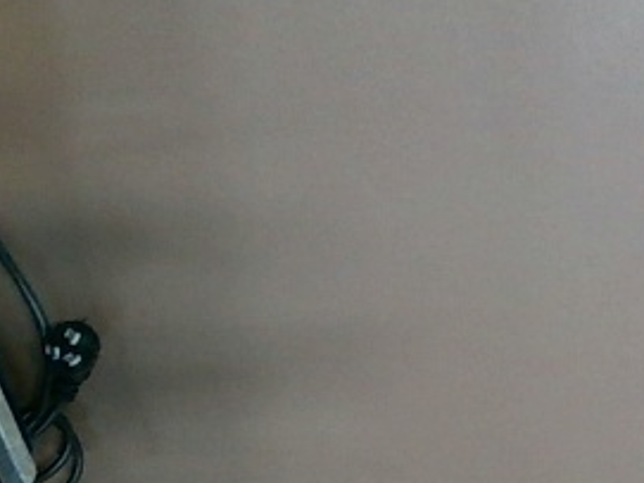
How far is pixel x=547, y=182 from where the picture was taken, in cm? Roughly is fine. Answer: 59 cm
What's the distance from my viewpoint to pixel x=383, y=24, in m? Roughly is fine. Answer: 0.59 m
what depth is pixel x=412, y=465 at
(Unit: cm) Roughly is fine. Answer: 64 cm
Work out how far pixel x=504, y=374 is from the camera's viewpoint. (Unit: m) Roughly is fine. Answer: 0.62 m
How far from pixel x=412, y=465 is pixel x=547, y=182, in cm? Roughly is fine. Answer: 22 cm
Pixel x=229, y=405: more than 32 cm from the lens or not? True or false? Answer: true
